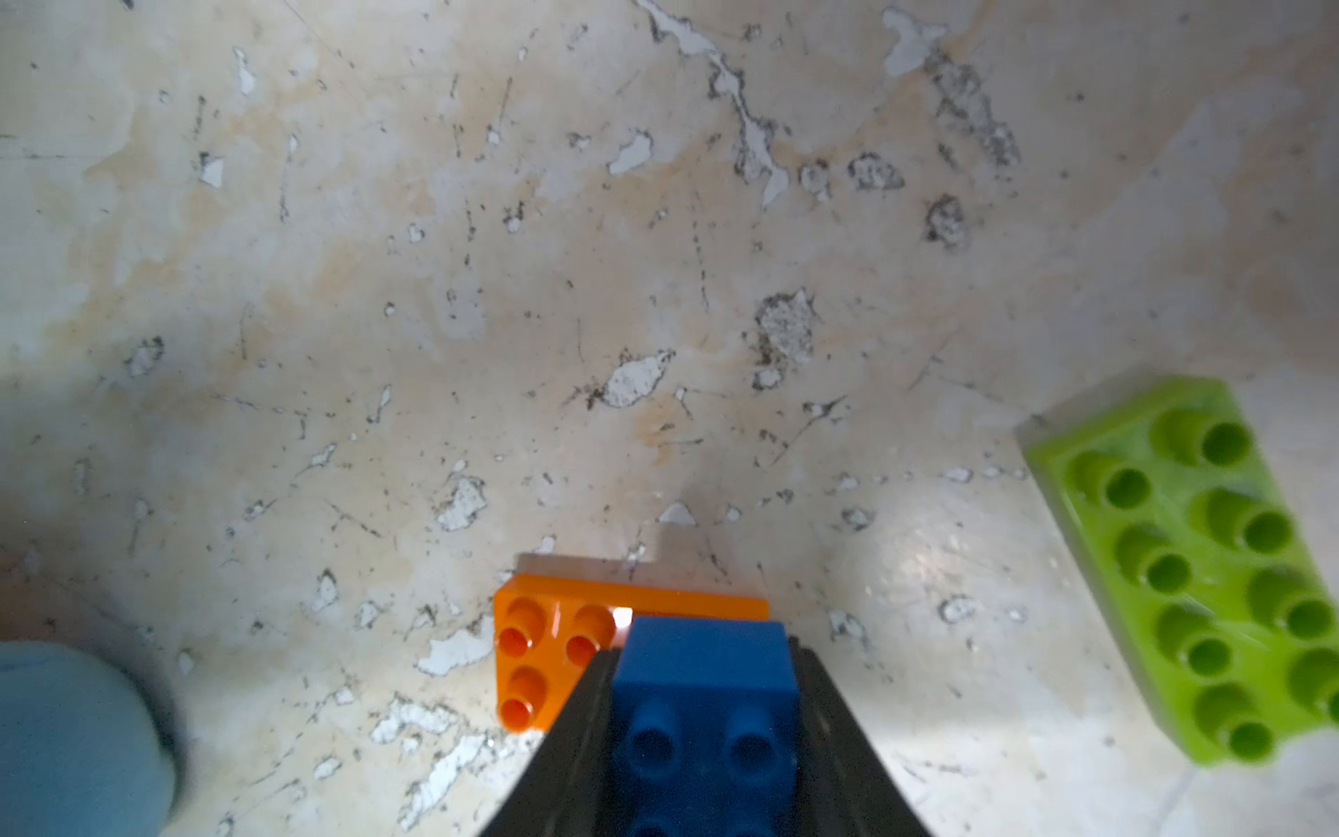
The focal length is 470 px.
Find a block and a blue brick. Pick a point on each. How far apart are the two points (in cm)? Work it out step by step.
Block: at (1164, 498), depth ~ 8.5 cm
Blue brick: at (704, 678), depth ~ 7.5 cm
Difference across the image ~ 8.7 cm
Depth difference = 8.5 - 7.5 = 1.0 cm
Distance = sqrt(difference across the image**2 + depth difference**2) = sqrt(8.7**2 + 1.0**2) = 8.8 cm
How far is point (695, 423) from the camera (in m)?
0.11
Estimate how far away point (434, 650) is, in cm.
12.4
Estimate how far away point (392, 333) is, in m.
0.12
